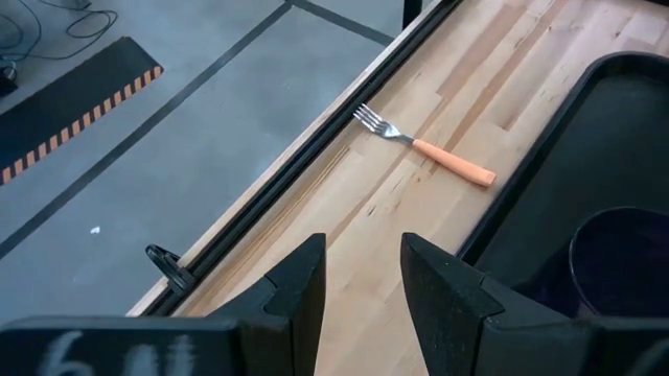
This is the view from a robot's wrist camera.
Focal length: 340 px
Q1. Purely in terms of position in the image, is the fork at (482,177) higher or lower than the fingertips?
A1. Higher.

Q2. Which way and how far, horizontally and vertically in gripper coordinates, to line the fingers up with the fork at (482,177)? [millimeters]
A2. Right by 165 mm, down by 68 mm.

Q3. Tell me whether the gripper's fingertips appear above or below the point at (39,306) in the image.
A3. Above.

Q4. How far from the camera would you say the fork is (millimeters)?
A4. 409 mm.

